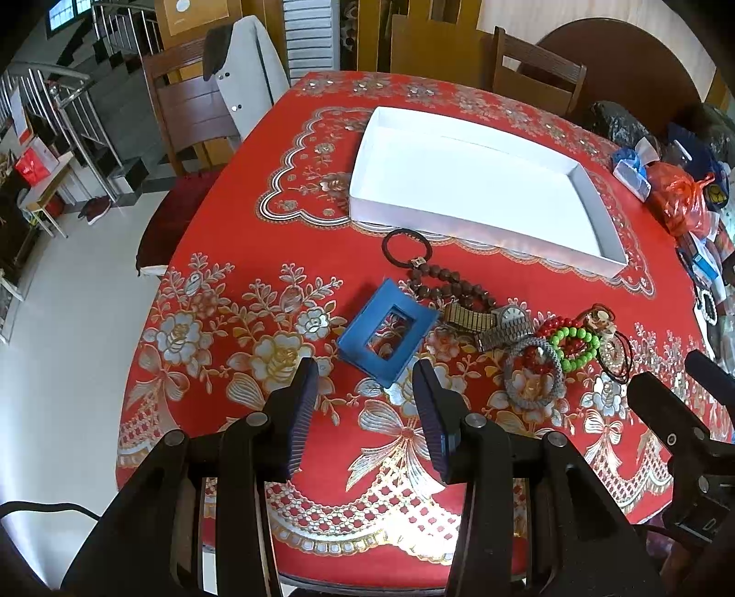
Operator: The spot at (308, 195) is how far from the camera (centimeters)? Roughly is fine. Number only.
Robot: 29
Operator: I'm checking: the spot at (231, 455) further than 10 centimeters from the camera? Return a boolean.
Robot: false
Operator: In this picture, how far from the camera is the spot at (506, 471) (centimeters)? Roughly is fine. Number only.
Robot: 6
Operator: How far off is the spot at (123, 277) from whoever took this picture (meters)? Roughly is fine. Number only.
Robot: 1.11
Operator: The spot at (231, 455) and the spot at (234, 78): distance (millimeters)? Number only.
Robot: 944
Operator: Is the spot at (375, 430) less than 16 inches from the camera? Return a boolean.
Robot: true
